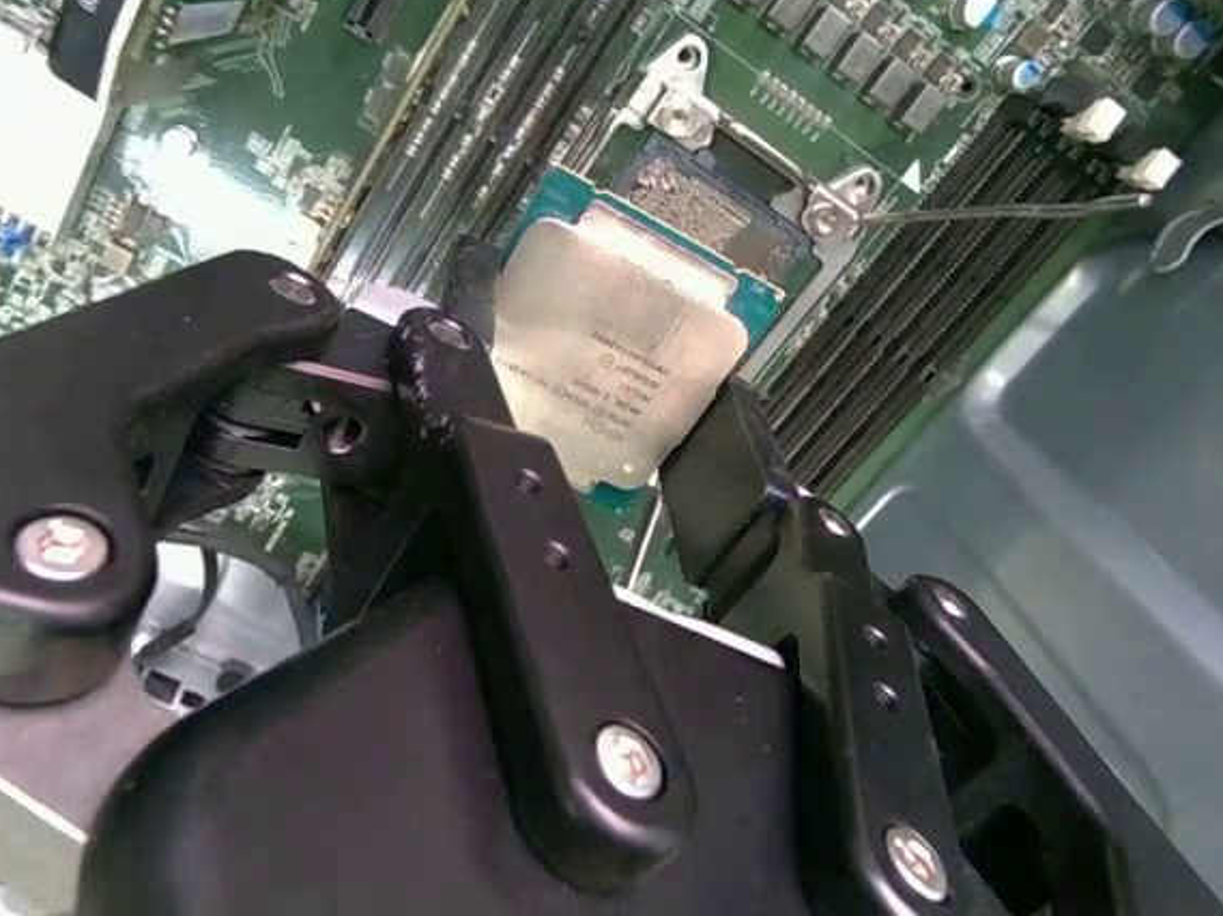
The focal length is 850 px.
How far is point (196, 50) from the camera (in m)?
0.17
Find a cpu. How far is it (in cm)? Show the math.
Position in the image: (611, 360)
Opposite edges: (497, 282), (709, 405)
Apparent size = √((709 - 497)² + (405 - 282)²) = 245 px
Actual size ≈ 4.2 cm
Distance = focal length · actual size / apparent size = 850 · 4.2 / 245 = 14.6 cm
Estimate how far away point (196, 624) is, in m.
0.29
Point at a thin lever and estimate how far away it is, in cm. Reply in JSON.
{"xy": [994, 211], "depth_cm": 21.6}
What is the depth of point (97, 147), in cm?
20.3
